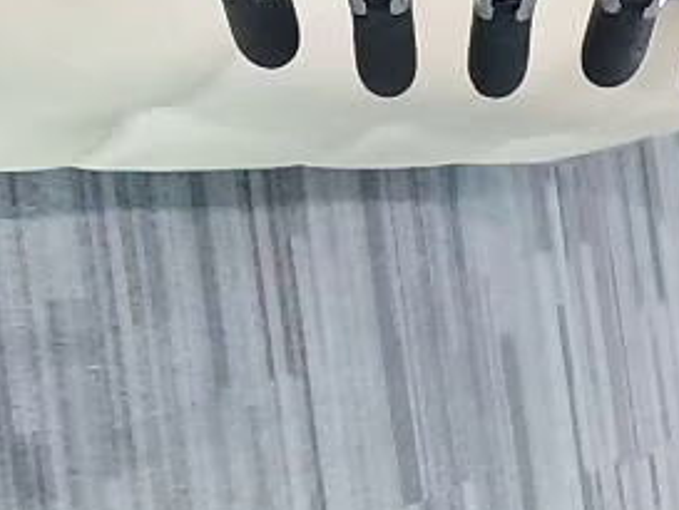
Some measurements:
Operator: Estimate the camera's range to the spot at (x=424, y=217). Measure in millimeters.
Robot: 852mm
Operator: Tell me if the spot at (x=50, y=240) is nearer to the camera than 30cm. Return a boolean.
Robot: false
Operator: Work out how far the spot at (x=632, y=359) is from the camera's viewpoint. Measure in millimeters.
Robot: 1053mm
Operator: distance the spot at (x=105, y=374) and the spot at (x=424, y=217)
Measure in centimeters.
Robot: 35.5cm
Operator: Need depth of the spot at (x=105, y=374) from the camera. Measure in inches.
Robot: 26.0in
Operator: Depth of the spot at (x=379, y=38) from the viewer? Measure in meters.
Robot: 0.172m
